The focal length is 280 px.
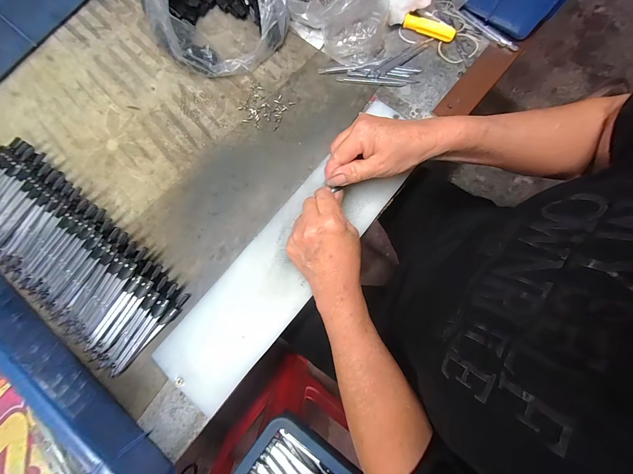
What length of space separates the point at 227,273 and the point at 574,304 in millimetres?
303

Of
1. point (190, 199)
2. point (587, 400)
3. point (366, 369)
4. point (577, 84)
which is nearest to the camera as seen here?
point (587, 400)

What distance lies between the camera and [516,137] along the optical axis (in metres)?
0.267

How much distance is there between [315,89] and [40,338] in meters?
0.432

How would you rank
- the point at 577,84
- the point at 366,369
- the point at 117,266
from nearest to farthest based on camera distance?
the point at 366,369, the point at 117,266, the point at 577,84

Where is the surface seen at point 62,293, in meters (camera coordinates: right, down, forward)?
(-0.277, 0.062, 0.302)

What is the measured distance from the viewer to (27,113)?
358 millimetres

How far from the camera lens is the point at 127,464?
238mm

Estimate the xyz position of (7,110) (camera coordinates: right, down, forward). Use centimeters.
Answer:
(-39.6, -16.2, 35.5)

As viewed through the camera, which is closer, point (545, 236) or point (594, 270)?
point (594, 270)

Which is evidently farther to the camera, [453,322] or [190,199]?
[190,199]

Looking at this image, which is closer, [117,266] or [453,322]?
[453,322]

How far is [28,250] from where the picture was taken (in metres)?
0.308

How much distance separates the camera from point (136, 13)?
38.9 centimetres

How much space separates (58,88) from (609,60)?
159.3 cm

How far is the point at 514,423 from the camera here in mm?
162

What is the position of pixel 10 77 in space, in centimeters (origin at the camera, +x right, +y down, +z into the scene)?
(-41.1, -21.4, 37.2)

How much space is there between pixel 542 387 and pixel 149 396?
34.9cm

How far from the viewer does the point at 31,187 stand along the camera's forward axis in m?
0.312

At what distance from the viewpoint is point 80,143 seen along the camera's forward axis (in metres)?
0.355

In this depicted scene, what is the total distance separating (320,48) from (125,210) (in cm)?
33.2

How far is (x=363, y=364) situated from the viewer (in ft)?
0.841

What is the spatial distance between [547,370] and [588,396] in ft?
0.069
